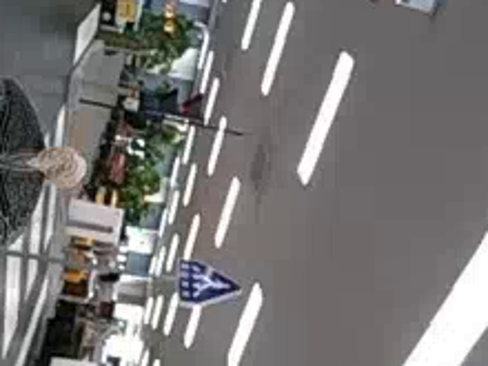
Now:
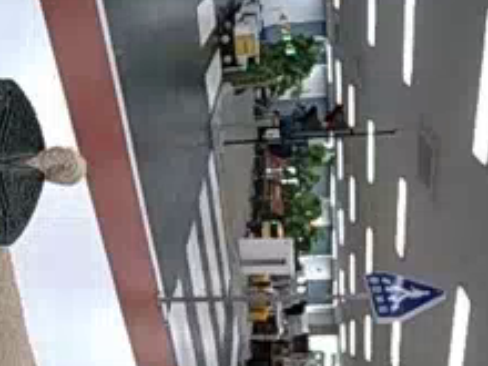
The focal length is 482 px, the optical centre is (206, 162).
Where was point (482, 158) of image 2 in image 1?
[304, 179]
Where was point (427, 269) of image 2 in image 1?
[238, 261]
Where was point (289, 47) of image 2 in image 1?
[168, 24]
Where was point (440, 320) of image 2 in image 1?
[233, 310]
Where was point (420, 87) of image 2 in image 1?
[272, 102]
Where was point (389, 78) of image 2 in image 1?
[249, 85]
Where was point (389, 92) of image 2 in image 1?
[246, 97]
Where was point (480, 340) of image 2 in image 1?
[261, 332]
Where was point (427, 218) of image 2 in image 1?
[247, 218]
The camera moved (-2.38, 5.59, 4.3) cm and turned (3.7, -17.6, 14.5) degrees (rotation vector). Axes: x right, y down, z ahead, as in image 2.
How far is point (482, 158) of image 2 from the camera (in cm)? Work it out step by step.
Same point in image 1: (304, 179)
Lens distortion: small
With the camera's turn undone = (304, 179) rotated by (-3.7, 17.6, -14.5) degrees = (479, 166)
Parallax in y = 166 - 158 = 8 px, too small to triangulate
Estimated depth ≈ 404.2 cm
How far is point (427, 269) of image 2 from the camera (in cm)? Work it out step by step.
Same point in image 1: (238, 261)
Lens distortion: small
With the camera's turn undone = (238, 261) rotated by (-3.7, 17.6, -14.5) degrees = (426, 271)
Parallax in y = 271 - 269 = 2 px, too small to triangulate
Estimated depth ≈ 610.8 cm
